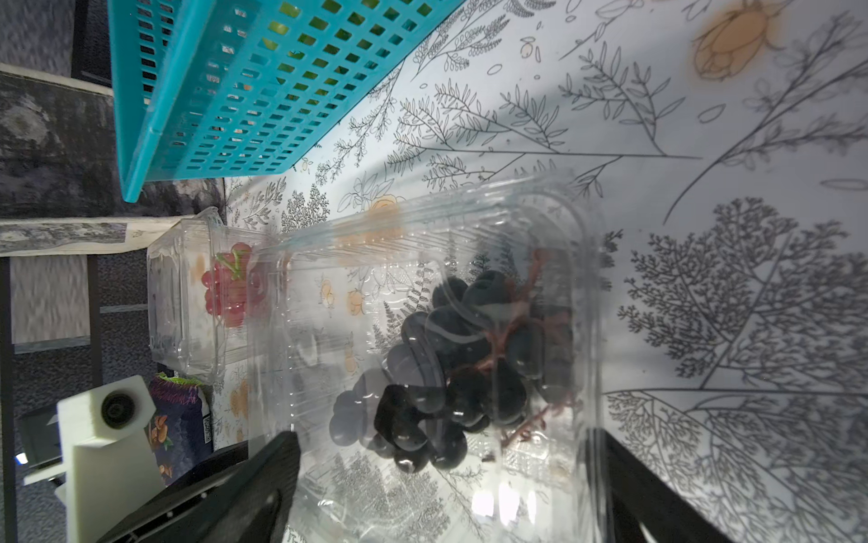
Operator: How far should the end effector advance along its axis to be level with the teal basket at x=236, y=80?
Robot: 0.11 metres
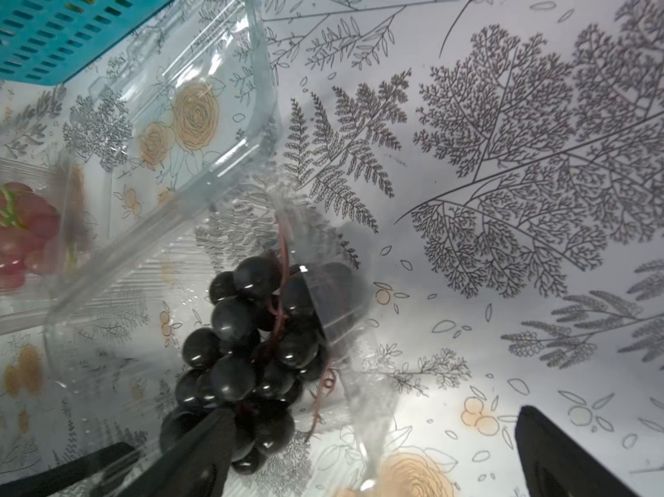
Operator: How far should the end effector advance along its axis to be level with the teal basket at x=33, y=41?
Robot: 0.17 metres
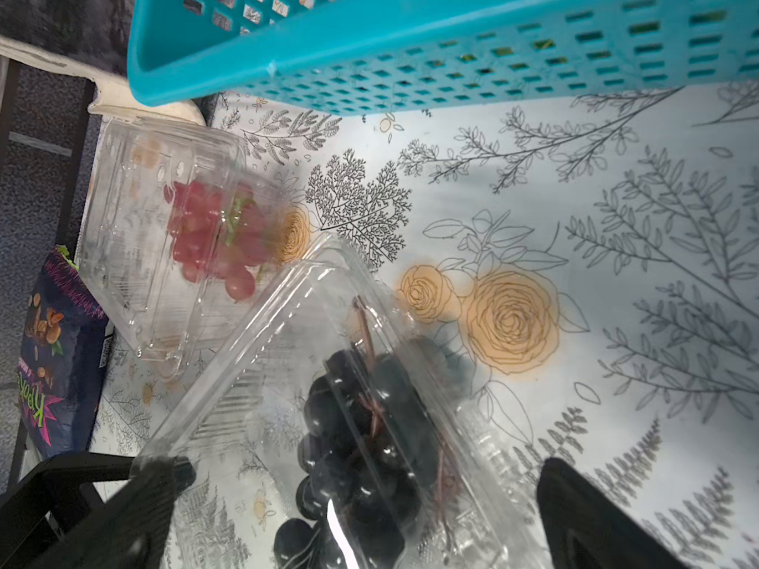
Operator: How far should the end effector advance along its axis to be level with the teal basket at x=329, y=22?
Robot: 0.04 metres
